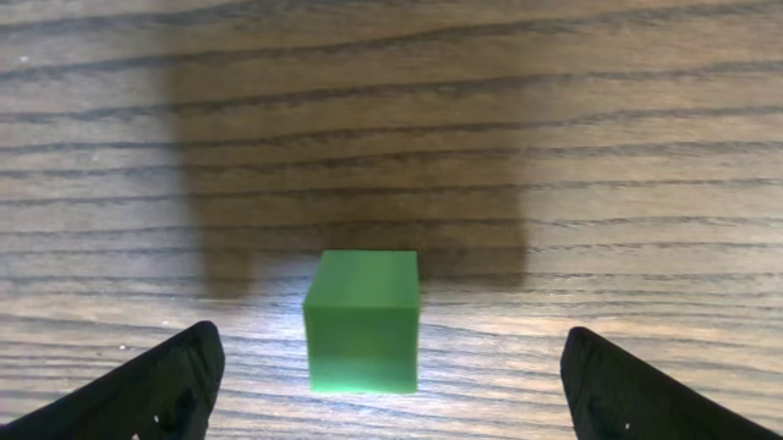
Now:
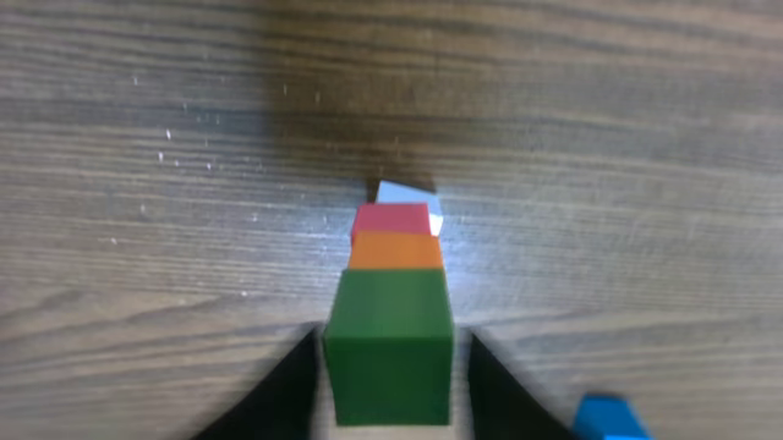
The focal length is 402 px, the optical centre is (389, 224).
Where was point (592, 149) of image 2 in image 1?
out of view
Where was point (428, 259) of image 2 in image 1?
moved
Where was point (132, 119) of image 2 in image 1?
out of view
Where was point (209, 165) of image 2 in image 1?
out of view
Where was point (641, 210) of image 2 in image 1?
out of view
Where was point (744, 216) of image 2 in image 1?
out of view
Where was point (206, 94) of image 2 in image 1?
out of view
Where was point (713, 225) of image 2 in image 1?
out of view
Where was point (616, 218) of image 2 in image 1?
out of view
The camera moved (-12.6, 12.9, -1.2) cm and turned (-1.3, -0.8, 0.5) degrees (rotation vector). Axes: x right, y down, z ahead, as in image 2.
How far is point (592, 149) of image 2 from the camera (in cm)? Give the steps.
Same point in image 1: out of view, so can't triangulate
Depth by eye ≈ 16.6 cm
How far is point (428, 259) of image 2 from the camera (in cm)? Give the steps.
Same point in image 1: it moved, so can't triangulate
Depth by eye ≈ 10.7 cm
